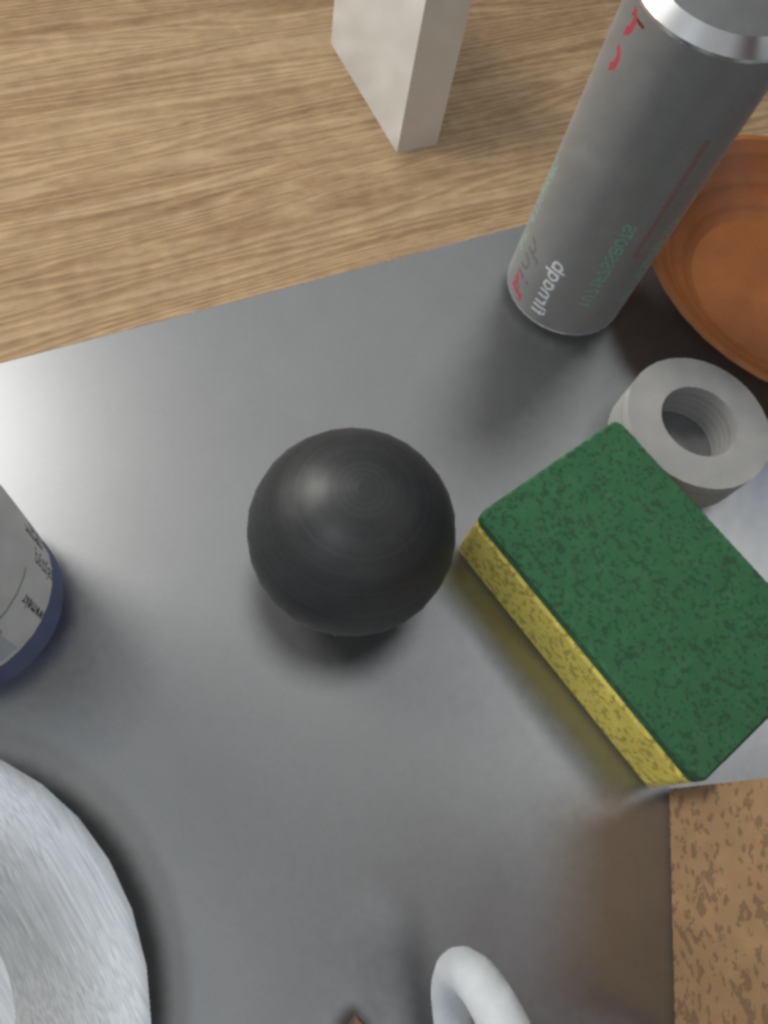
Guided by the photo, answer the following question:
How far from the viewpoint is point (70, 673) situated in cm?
23.9

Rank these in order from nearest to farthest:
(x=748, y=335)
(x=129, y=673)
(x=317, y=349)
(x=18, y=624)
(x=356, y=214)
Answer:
1. (x=18, y=624)
2. (x=129, y=673)
3. (x=317, y=349)
4. (x=748, y=335)
5. (x=356, y=214)

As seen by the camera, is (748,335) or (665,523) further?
(748,335)

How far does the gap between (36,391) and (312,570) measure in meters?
0.145

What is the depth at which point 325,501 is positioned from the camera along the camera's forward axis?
0.206 metres

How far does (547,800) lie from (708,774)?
5.2 centimetres

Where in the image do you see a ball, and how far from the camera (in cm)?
(351,532), 20.4 cm

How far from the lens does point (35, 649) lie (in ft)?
0.774

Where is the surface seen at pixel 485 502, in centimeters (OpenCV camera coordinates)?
(4.0, -0.4, 28.6)

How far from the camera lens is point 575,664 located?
0.246 meters

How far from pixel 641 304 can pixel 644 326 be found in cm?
1.2

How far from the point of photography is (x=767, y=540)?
0.298 meters

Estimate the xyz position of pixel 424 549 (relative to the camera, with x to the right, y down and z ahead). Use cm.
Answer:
(1.2, 1.1, 21.2)

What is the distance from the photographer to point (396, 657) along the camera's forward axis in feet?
0.843

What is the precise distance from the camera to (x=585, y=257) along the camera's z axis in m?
0.280

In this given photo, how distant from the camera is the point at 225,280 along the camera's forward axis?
143.5cm

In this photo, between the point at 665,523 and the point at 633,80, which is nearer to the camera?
the point at 633,80

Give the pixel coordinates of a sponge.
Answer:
(633, 604)
